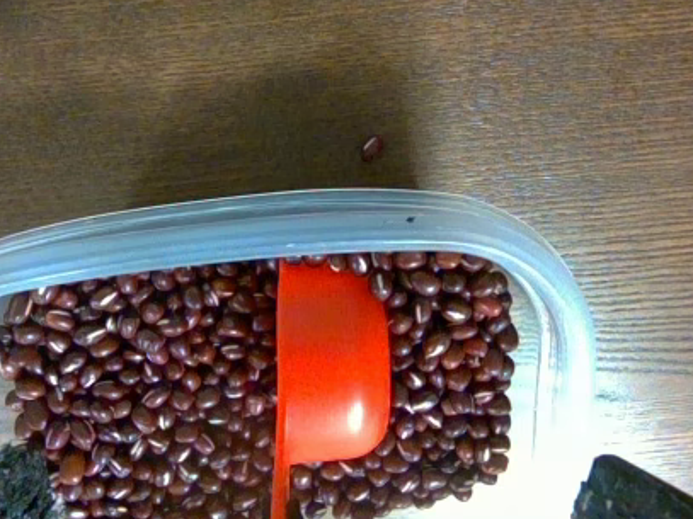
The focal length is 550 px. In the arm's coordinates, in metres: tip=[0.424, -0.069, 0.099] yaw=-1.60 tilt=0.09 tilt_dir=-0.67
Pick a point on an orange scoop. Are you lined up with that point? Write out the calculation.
Orange scoop: pixel (332, 319)
Spot straight below the gripper: (313, 357)
Error right in the image ≈ 0.005 m
Error up in the image ≈ 0.007 m
Image right, in the arm's axes = (cos(yaw), sin(yaw)) = (cos(-1.60), sin(-1.60)) = (-0.029, -1.000)
Image up, in the arm's axes = (-sin(yaw), cos(yaw)) = (1.000, -0.029)
Move = error right × image right + error up × image up = 0.005 × (-0.029, -1.000) + 0.007 × (1.000, -0.029) = (0.007, -0.005) m
Goal = tip + move = (0.424, -0.069) + (0.007, -0.005) = (0.431, -0.074) m
Length of the move = √(0.007² + (-0.005)²) = 0.009 m
Lined up (within 0.02 m)? 0.009 < 0.02, so yes
